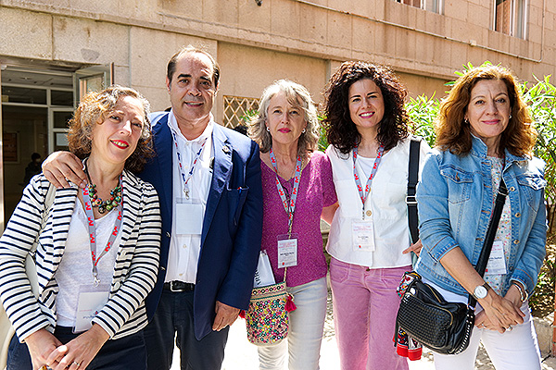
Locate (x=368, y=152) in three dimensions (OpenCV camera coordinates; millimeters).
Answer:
(558, -203, 2703)

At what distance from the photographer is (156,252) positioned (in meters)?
2.05

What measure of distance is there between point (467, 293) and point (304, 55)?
735cm

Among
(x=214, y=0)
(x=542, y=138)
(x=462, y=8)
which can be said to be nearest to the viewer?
(x=542, y=138)

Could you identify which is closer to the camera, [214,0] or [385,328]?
[385,328]

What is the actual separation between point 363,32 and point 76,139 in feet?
27.6

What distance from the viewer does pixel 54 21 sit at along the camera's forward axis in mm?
5984

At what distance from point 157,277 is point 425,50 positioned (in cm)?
1006

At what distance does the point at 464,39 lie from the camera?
1120 centimetres

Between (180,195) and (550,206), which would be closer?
(180,195)

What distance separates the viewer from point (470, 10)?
36.8ft

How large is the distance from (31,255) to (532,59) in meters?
14.5

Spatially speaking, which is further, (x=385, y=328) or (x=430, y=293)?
(x=385, y=328)

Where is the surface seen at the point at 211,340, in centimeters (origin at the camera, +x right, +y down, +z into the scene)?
(-36, 84, 235)

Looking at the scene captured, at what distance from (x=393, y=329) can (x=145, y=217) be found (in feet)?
4.86

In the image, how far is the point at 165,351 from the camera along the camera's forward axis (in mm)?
2303

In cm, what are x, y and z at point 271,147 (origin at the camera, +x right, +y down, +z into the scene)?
(-4, -23, 271)

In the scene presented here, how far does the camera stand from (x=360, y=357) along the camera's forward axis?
2635 mm

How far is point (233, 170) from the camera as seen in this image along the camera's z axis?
241 cm

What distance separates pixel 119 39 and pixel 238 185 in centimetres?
515

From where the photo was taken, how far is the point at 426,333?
2029mm

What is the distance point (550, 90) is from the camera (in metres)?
3.76

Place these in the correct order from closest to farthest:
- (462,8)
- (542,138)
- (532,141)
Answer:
(532,141) → (542,138) → (462,8)
